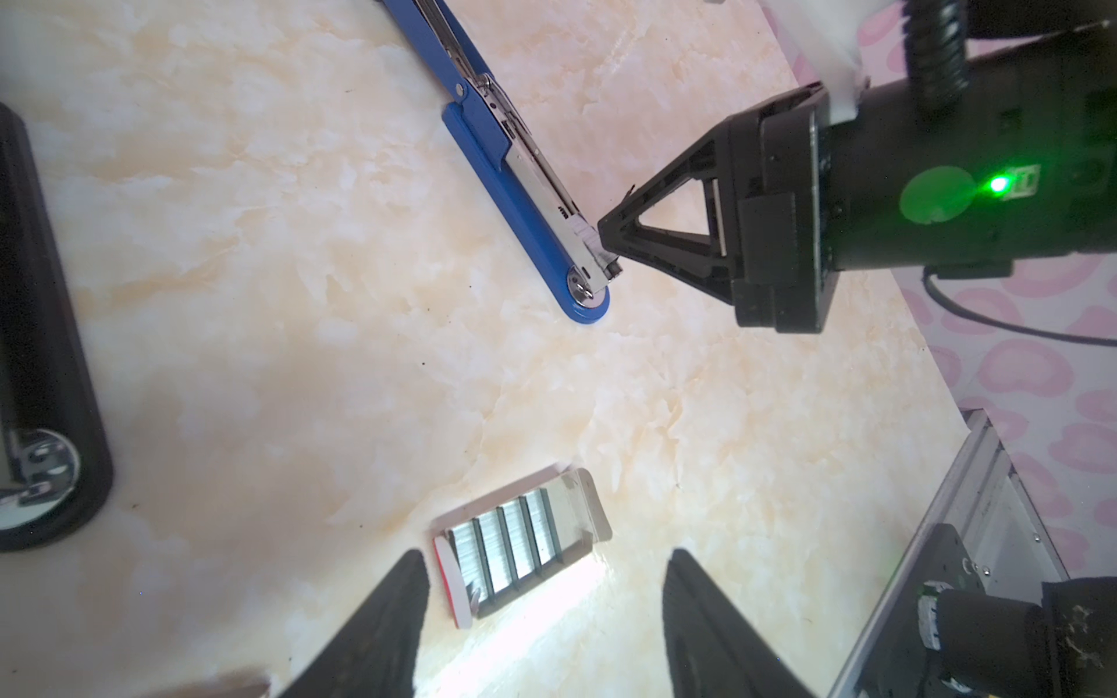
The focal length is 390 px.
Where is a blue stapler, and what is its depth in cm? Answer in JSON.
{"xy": [560, 241], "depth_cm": 23.3}
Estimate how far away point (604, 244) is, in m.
0.206
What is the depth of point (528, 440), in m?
0.213
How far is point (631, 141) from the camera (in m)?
0.319
